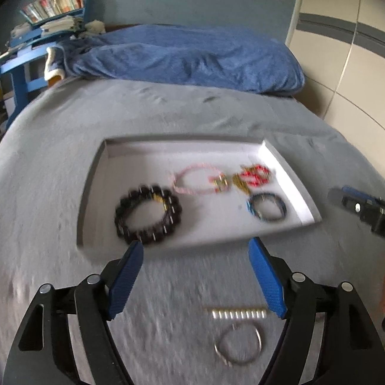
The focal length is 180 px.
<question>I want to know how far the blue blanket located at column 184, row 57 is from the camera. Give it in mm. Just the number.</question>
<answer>691</answer>
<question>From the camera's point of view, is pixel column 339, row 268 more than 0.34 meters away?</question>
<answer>Nope.</answer>
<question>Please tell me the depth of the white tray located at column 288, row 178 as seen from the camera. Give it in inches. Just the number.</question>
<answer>10.5</answer>
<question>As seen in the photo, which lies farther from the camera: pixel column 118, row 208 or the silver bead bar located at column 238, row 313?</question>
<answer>pixel column 118, row 208</answer>
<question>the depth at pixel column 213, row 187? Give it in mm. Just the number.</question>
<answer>259</answer>
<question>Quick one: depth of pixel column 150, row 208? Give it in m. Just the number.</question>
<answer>0.220</answer>
